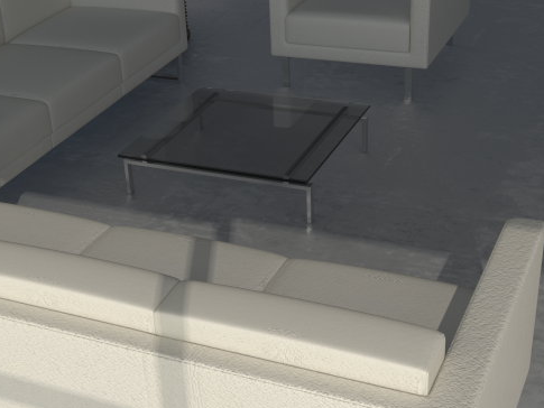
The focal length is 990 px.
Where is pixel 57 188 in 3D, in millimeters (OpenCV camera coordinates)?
(-871, -63, 3992)

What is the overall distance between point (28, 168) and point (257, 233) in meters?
1.16

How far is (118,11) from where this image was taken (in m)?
4.80

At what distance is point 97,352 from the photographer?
6.75ft

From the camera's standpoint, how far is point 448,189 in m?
3.85

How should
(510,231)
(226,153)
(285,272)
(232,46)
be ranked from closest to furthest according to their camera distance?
(510,231)
(285,272)
(226,153)
(232,46)

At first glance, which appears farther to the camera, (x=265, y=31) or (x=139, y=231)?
(x=265, y=31)

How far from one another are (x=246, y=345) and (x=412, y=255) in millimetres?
1559

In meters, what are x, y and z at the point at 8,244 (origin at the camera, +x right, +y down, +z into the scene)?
(-0.61, 0.09, 2.28)

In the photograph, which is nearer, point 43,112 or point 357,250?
point 357,250

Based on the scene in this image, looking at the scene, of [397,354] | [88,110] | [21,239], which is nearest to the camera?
[397,354]

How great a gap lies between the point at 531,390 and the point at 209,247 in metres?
0.96

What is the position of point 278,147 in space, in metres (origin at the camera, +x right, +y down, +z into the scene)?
(0.02, -0.21, 3.80)

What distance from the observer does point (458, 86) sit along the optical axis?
475 cm

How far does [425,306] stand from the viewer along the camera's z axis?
2488 millimetres

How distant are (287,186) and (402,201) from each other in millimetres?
462

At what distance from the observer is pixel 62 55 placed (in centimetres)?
429

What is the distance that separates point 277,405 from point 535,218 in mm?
1967

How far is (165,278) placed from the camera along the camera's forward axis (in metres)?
2.13

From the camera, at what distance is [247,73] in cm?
505

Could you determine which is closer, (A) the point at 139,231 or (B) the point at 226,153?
(A) the point at 139,231

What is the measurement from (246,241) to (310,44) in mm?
1440

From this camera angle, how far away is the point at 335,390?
6.15 feet
